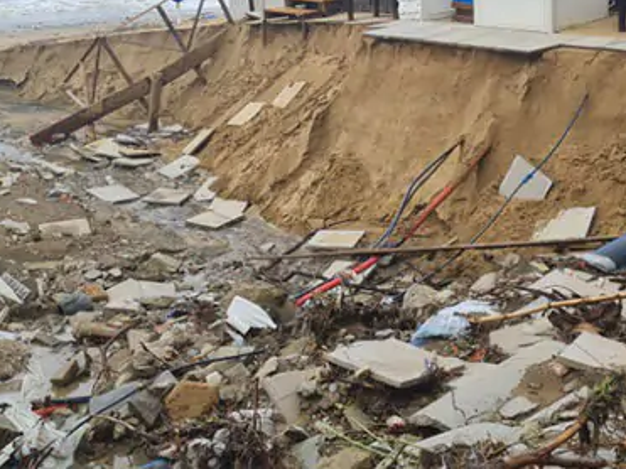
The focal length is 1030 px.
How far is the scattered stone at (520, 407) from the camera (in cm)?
523.4
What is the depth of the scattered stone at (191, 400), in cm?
621.1
